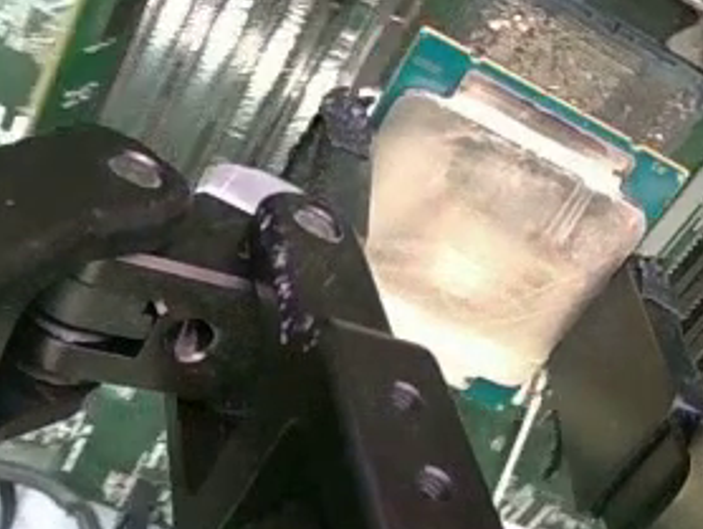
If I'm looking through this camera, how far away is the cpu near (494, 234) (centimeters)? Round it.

15

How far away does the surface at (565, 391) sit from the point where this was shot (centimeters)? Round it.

15

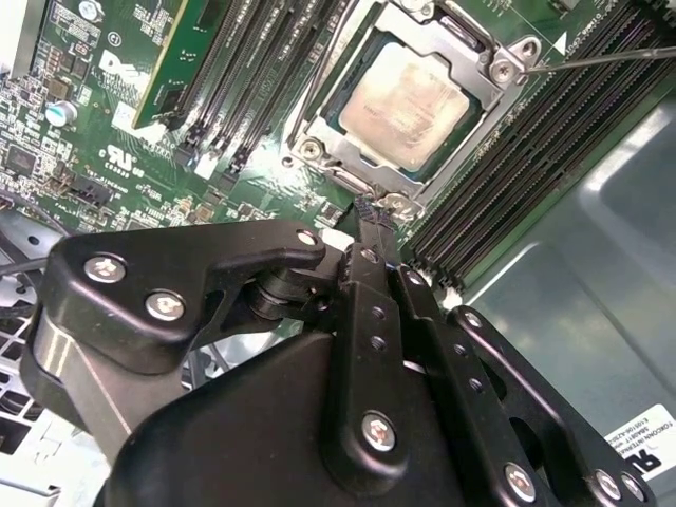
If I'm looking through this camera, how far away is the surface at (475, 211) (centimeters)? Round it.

20

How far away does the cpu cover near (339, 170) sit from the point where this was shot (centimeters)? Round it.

19

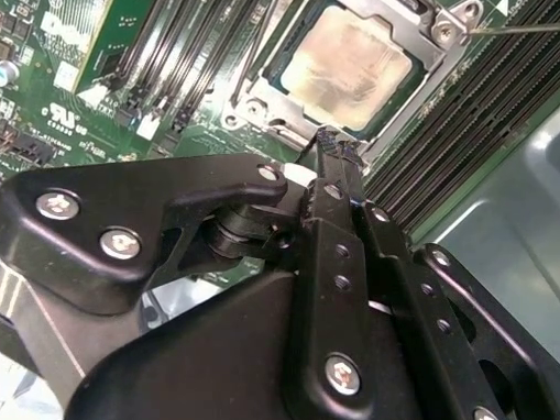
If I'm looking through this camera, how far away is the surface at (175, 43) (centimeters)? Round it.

17

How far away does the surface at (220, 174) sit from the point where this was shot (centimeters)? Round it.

10

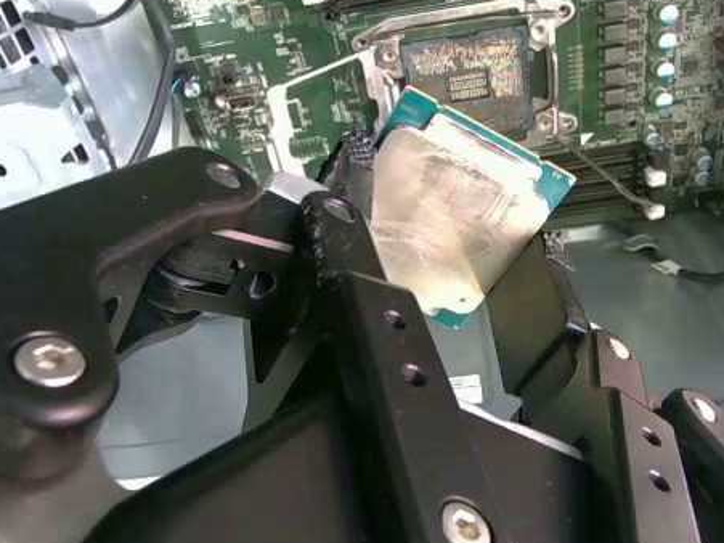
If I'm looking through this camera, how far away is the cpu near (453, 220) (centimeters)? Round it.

14

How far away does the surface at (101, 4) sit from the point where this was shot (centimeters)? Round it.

31

